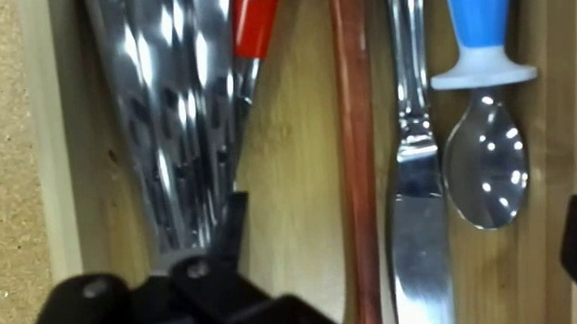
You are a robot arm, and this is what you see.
(1) What does the large shiny metal spoon at (483, 155) measure across? I need it in cm. Just the number.
Solution: 2.4
(2) The large shiny metal spoon at (483, 155) length? I need it in cm. Just the number.
Solution: 4.2
